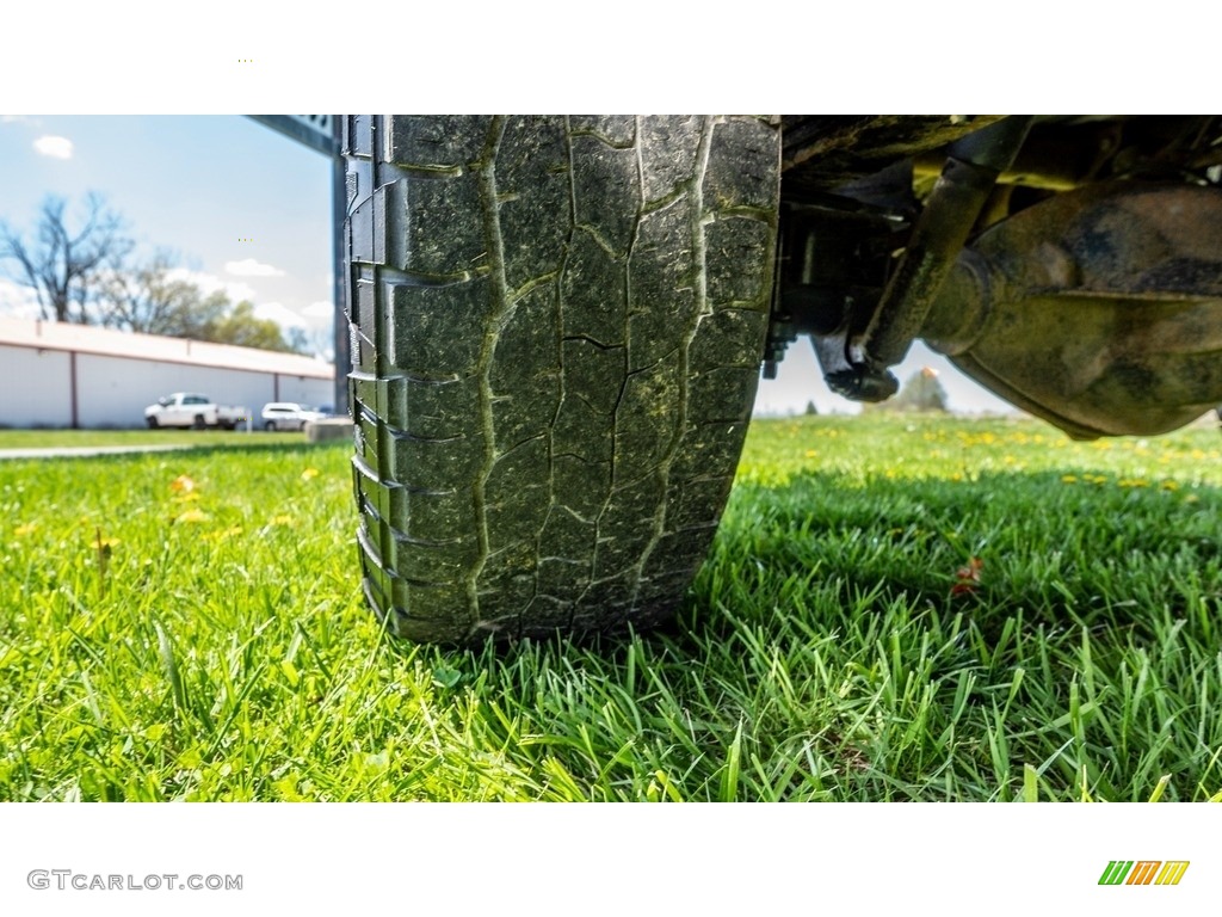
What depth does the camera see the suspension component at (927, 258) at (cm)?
66.9 cm
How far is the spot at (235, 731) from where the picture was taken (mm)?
537 mm
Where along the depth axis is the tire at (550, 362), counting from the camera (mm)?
512 mm
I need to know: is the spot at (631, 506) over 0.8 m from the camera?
no
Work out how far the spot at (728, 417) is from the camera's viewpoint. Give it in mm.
563 mm
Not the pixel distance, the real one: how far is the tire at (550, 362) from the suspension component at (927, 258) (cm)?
35.3 cm
